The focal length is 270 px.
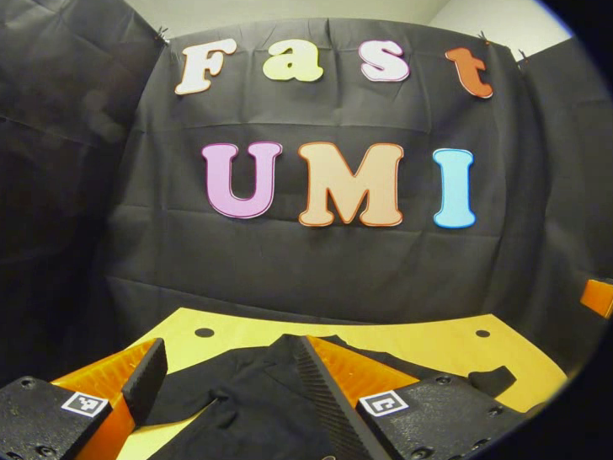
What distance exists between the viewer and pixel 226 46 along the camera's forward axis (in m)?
0.89

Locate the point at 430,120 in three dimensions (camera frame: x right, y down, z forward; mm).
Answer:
(498, -439, 852)

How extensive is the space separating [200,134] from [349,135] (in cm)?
55.3

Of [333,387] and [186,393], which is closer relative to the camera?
[333,387]

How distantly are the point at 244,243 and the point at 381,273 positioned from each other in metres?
0.48

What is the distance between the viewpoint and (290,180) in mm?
880

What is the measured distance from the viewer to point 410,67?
85.1cm

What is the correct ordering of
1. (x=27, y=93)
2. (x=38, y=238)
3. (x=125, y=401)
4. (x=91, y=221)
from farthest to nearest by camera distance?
1. (x=91, y=221)
2. (x=38, y=238)
3. (x=27, y=93)
4. (x=125, y=401)

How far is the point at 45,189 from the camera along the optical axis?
0.45 m

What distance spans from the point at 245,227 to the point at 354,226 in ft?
1.19

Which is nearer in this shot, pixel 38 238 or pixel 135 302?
pixel 38 238

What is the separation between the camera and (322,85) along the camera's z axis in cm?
87.8

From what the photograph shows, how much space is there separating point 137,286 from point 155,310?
0.428ft

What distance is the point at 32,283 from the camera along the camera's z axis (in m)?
0.40

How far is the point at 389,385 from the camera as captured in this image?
0.293ft

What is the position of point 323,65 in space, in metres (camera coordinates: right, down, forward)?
(0.117, -0.724, 0.875)

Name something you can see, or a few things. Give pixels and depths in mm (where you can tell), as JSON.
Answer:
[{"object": "black garment", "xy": [243, 429]}, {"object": "wooden table", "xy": [429, 349], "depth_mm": 619}]

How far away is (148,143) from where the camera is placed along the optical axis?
35.12 inches
